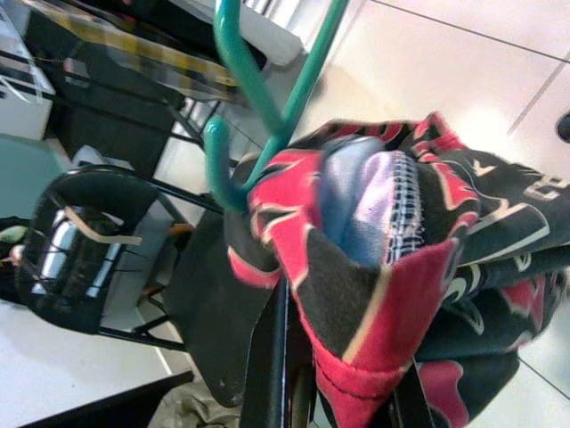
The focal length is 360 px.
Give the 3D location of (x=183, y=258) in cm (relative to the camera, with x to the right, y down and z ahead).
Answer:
(-28.8, 12.7, 99.9)

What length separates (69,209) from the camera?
2.344ft

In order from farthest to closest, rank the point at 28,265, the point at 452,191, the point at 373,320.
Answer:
the point at 28,265 > the point at 452,191 > the point at 373,320

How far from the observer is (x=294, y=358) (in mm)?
68

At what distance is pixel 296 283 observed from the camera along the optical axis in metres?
0.06

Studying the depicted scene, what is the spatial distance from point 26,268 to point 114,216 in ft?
0.70

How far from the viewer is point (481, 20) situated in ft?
2.73

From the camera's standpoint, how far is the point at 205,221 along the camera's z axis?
0.93 m

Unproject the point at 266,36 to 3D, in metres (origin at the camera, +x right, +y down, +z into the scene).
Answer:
(-0.062, -0.524, 1.070)

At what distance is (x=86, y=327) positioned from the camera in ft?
2.69

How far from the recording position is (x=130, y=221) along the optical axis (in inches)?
30.82

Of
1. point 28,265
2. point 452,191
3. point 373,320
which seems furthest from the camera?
point 28,265

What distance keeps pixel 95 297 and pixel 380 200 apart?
86.8 cm

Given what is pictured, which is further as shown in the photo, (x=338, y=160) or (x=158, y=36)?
(x=158, y=36)

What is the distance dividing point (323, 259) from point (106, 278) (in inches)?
33.05

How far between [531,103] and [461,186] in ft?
2.82

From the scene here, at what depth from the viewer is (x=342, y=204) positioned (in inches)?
3.07

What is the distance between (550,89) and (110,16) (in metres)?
0.98

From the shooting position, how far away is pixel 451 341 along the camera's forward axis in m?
0.11

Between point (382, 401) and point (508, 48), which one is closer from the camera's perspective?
point (382, 401)

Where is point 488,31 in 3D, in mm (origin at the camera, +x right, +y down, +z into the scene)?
(460, -414, 821)
